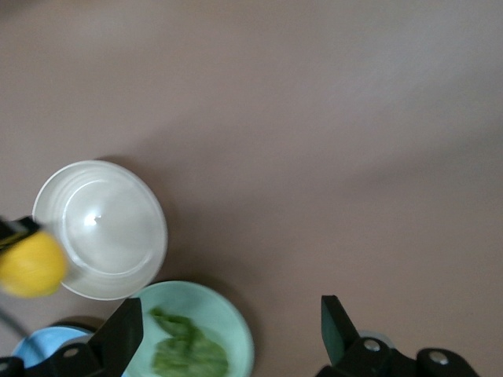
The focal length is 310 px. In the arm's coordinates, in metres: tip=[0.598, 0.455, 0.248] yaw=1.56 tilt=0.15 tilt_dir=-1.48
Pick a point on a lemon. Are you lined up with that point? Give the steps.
Lemon: at (34, 265)
Where the gripper would land: (270, 212)
Offset right in the picture ≈ -0.253 m
Offset up in the picture ≈ -0.041 m
Picture right, in the arm's axes = (cos(yaw), sin(yaw)) = (cos(1.56), sin(1.56)) = (0.011, 1.000)
Picture up, in the arm's axes = (-sin(yaw), cos(yaw)) = (-1.000, 0.011)
Move = offset right × picture right + offset up × picture up = -0.253 × (0.011, 1.000) + (-0.041) × (-1.000, 0.011) = (0.038, -0.253) m
New position = tip + move = (0.598, 0.455) + (0.038, -0.253) = (0.636, 0.202) m
Distance to move = √(0.038² + (-0.253)²) = 0.256 m
Lined up (within 0.02 m)? 0.256 ≥ 0.02, so no
